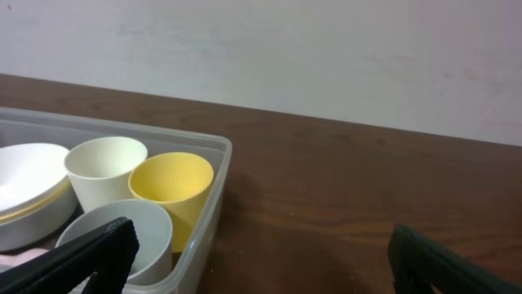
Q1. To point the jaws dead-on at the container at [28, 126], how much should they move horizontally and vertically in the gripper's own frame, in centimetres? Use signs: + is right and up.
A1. -27.0, -3.6

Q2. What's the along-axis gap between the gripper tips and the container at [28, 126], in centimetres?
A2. 21.3

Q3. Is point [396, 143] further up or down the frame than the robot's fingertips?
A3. up

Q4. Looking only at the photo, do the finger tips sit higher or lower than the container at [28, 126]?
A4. lower

